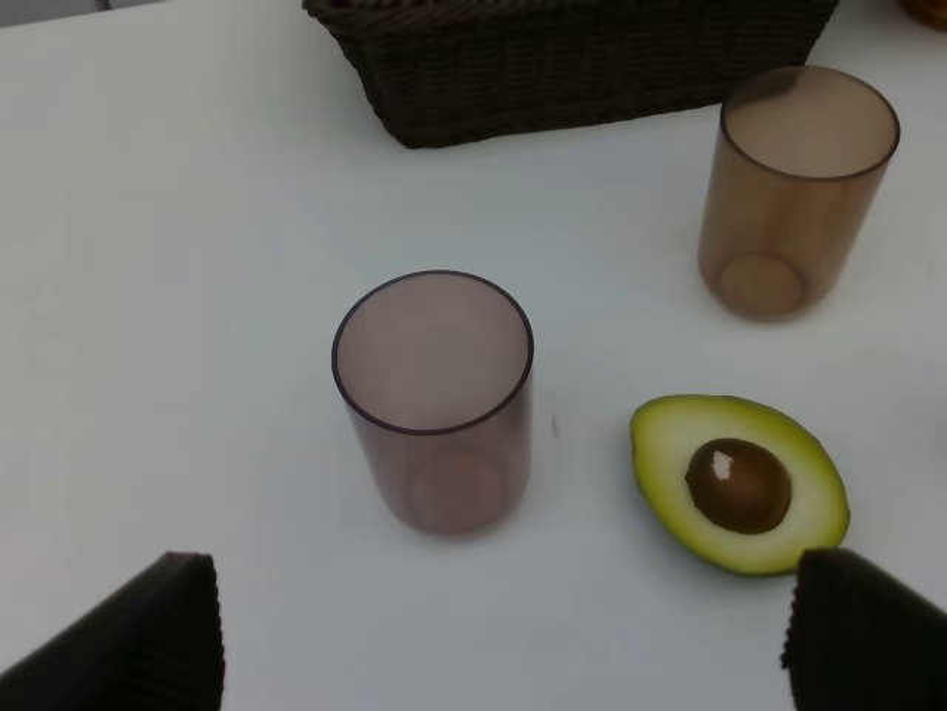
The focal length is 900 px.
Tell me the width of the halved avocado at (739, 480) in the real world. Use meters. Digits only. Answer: 0.08
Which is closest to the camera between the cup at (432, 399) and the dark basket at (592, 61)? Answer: cup
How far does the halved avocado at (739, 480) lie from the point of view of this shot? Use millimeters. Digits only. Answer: 341
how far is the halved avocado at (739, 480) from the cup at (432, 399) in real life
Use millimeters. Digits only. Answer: 133
